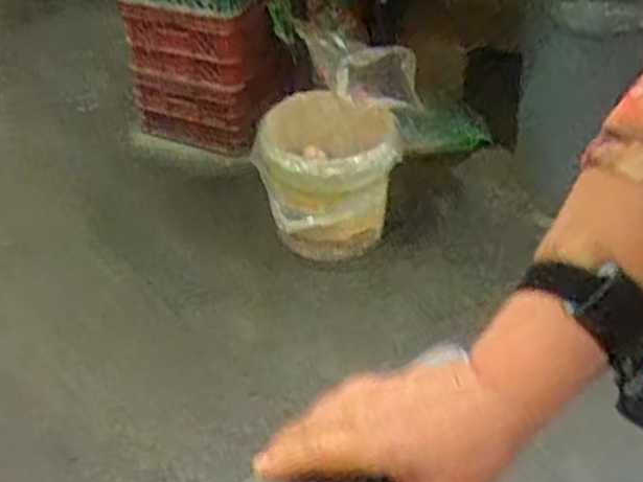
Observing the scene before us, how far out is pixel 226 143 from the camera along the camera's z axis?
2221 millimetres

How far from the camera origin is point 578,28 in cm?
169.5

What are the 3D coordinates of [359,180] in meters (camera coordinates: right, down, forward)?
(0.075, -0.122, 1.639)

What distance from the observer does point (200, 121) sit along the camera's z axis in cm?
208.2

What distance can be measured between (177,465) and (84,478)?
0.159 meters

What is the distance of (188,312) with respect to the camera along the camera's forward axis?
5.689ft

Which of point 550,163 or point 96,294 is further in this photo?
point 550,163

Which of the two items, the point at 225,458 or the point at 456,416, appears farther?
the point at 225,458

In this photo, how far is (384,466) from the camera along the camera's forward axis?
448mm

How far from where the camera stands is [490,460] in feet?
1.446

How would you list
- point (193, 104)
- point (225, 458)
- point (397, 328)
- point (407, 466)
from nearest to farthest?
point (407, 466) < point (225, 458) < point (397, 328) < point (193, 104)

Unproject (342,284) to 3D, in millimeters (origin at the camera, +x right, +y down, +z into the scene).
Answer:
(44, 94, 1727)

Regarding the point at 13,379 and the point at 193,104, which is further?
the point at 193,104

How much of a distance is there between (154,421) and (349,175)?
61.3 cm

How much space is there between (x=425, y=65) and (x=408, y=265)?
449mm

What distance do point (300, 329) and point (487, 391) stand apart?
47.98 inches

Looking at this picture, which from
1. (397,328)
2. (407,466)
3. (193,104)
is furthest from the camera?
(193,104)

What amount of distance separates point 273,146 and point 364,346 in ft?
1.556

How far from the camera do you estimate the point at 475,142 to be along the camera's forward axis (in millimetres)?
2081

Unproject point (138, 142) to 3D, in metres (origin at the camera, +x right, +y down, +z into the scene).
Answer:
(-0.463, -0.249, 2.008)

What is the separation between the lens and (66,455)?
1337 millimetres

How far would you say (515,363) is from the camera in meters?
0.456

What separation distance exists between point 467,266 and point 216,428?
732 mm
